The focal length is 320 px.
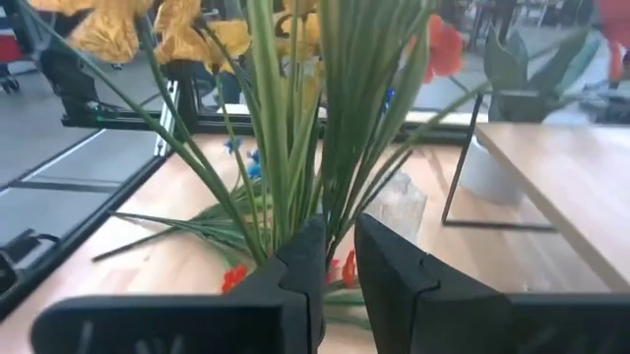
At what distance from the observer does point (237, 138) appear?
637mm

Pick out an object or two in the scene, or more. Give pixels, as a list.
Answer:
- stems (296, 147)

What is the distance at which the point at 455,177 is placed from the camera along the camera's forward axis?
0.392 meters

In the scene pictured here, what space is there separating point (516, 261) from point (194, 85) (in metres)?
0.608

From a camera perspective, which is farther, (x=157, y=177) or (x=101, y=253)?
(x=157, y=177)

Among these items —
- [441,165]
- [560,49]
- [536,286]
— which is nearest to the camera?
[536,286]

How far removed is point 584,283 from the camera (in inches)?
13.44

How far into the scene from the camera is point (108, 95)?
2.202 ft

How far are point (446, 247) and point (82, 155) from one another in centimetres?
252.4

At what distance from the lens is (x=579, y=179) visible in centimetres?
24.3

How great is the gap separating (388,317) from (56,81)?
0.783 meters

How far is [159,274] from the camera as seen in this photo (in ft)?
1.118

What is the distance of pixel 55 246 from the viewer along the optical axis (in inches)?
14.41

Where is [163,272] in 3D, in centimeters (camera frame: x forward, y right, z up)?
(34.2, -16.5, -10.5)

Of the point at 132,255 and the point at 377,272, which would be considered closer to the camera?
the point at 377,272

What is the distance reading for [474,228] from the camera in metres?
0.417

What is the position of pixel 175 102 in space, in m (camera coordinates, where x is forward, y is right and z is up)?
(0.606, -0.269, 0.143)

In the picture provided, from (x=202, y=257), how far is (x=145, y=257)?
0.065 meters
